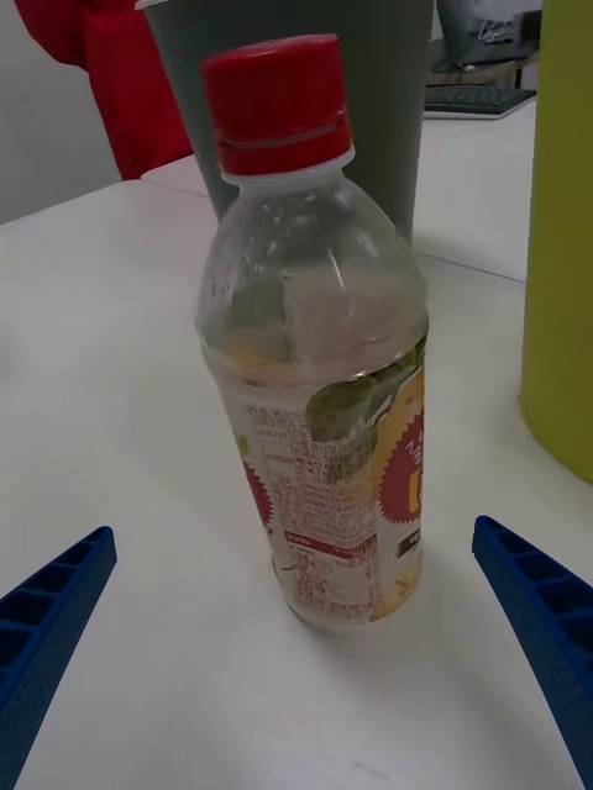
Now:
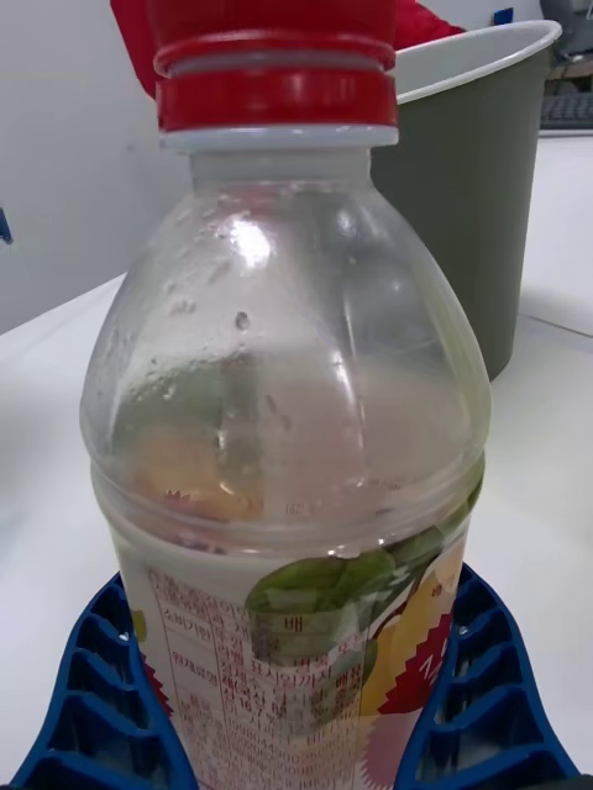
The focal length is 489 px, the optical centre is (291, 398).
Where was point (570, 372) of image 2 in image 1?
[456, 296]
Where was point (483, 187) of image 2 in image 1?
[378, 86]
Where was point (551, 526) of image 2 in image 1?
[438, 414]
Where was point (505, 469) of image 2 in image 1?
hidden
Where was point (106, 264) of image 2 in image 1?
out of view
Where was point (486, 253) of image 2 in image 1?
[381, 162]
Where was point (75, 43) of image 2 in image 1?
out of view
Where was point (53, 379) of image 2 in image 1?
out of view
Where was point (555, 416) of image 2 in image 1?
[443, 330]
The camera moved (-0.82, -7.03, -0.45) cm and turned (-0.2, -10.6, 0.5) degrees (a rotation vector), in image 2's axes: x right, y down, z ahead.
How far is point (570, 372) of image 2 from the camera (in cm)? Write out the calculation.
Same point in image 1: (456, 296)
Lens distortion: small
Without the rotation = (456, 296) rotated by (0.2, 10.6, -0.5) degrees = (564, 283)
Disparity in y = 283 - 372 = -89 px
Pixels from centre = 283 - 398 = -115 px
Depth = (focal length × move down - pixels from centre × move ahead) / disparity = (489 × (-7.03) - (-115) × (-0.45)) / (-89) = (-3437.67 - 51.75) / (-89) = -3489.42 / (-89) = 39.2 cm
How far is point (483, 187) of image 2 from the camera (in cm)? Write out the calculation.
Same point in image 1: (378, 86)
Lens distortion: small
Without the rotation = (378, 86) rotated by (0.2, 10.6, -0.5) degrees = (473, 66)
Disparity in y = 66 - 187 = -121 px
Pixels from centre = 66 - 398 = -332 px
Depth = (focal length × move down - pixels from centre × move ahead) / disparity = (489 × (-7.03) - (-332) × (-0.45)) / (-121) = (-3437.67 - 149.4) / (-121) = -3587.07 / (-121) = 29.6 cm
